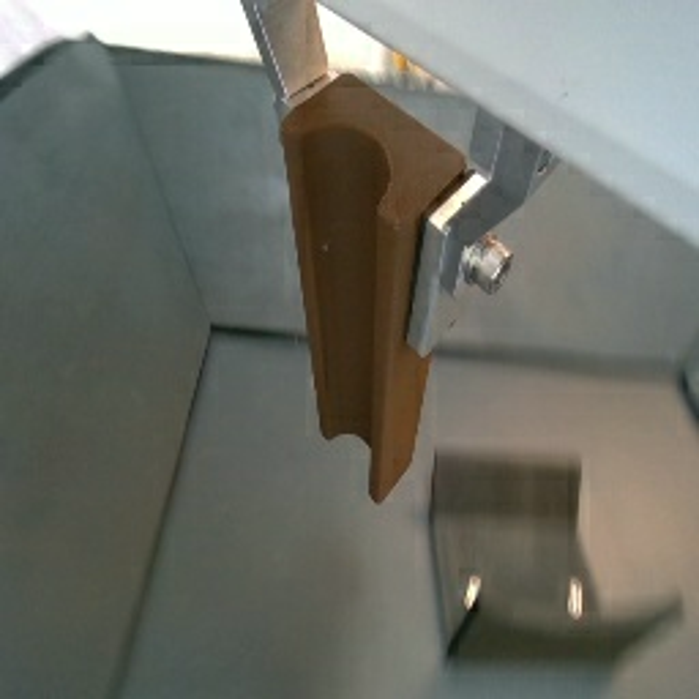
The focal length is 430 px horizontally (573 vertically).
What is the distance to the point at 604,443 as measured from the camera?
0.40 m

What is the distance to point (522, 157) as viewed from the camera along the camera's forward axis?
89mm

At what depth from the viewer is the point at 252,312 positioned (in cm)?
42.8

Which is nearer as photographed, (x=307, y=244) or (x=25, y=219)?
(x=307, y=244)

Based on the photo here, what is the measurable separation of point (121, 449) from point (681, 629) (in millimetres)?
419

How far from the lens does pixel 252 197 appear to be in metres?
0.43

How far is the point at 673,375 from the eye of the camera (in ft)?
1.51

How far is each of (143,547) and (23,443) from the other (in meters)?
0.09

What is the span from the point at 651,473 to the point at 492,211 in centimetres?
39.6

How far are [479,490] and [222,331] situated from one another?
0.879 feet

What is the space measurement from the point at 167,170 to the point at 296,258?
0.14 m

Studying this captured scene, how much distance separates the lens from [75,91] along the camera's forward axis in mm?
370

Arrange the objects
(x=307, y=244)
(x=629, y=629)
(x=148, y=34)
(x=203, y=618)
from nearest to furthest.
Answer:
1. (x=307, y=244)
2. (x=629, y=629)
3. (x=203, y=618)
4. (x=148, y=34)

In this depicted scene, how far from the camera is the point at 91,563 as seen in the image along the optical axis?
0.26 meters

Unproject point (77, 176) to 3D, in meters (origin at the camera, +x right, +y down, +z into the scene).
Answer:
(-0.214, -0.108, 0.344)

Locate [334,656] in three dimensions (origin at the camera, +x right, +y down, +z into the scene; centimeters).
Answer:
(-0.5, 15.1, 28.2)

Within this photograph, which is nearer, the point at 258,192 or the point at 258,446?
the point at 258,446

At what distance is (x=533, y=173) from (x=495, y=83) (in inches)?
0.84

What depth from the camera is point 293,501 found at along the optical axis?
34.1cm

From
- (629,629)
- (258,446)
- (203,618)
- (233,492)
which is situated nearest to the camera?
(629,629)

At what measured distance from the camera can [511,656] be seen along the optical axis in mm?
280

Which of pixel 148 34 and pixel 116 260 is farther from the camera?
pixel 148 34

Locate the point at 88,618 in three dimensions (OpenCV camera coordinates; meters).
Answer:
(-0.151, 0.119, 0.253)
